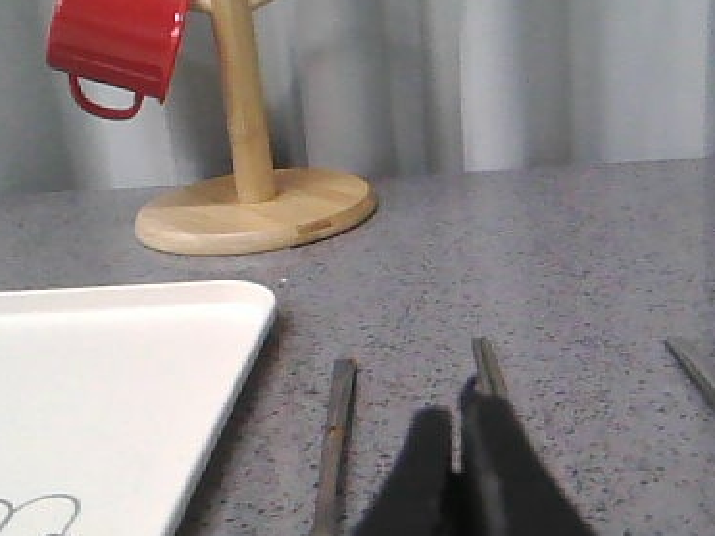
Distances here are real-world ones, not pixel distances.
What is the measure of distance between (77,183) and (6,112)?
2.80 inches

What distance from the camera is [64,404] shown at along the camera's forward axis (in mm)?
396

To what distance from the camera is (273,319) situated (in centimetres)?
43.4

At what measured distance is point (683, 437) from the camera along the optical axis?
0.327m

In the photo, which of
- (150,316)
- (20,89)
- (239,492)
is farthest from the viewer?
(20,89)

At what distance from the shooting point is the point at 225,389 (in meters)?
0.369

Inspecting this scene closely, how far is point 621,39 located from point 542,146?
9.4cm

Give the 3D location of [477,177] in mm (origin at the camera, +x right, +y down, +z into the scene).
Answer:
(84, -63, 658)

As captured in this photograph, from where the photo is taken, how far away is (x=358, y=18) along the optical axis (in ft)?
2.122

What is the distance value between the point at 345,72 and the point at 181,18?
0.507ft

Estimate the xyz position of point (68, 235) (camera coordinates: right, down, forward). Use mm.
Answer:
(-180, -21, 617)

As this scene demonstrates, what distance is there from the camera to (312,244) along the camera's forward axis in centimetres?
55.4

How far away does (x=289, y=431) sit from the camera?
1.185ft

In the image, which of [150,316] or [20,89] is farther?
[20,89]

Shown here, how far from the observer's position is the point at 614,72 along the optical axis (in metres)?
0.654

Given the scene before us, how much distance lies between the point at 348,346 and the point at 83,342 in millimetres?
124

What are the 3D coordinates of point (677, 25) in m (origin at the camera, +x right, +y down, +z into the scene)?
(0.220, -0.167, 0.630)

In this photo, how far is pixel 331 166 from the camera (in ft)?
2.254

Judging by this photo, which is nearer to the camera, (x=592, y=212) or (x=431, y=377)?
(x=431, y=377)

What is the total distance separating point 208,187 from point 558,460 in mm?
387

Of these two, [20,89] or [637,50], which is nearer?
[637,50]

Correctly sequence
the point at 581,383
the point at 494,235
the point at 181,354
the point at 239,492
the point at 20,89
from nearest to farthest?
the point at 239,492
the point at 581,383
the point at 181,354
the point at 494,235
the point at 20,89

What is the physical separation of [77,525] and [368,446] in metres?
0.097
